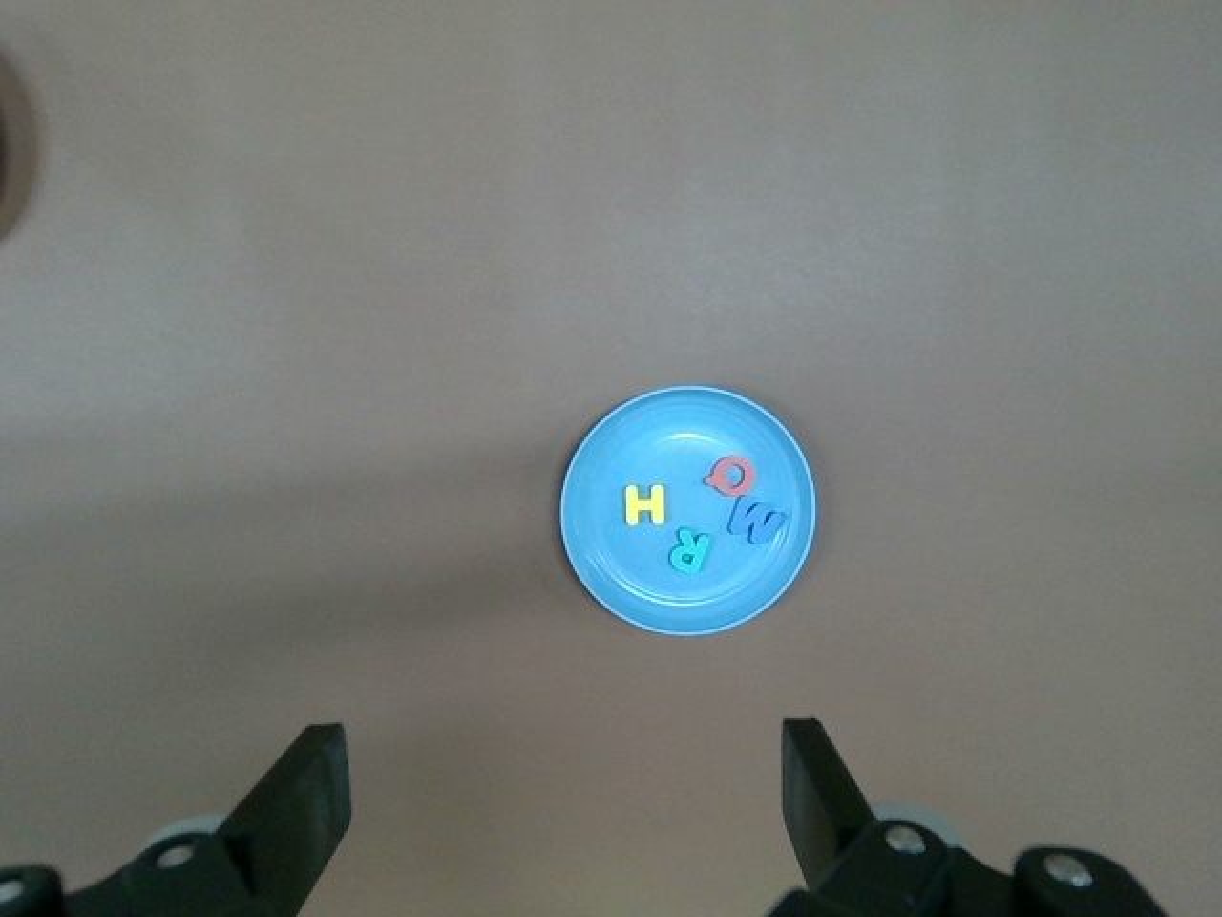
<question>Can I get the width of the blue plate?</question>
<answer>about 198 mm</answer>
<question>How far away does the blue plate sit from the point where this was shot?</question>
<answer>about 597 mm</answer>
